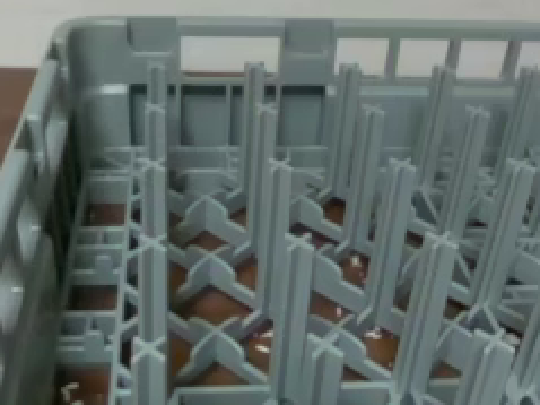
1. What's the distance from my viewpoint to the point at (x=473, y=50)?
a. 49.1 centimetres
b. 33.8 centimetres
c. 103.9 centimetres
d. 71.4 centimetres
a. 49.1 centimetres
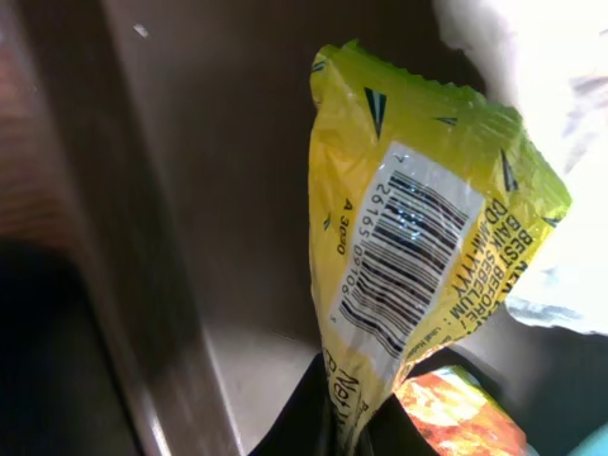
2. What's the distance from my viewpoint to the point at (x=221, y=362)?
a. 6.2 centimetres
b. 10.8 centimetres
b. 10.8 centimetres
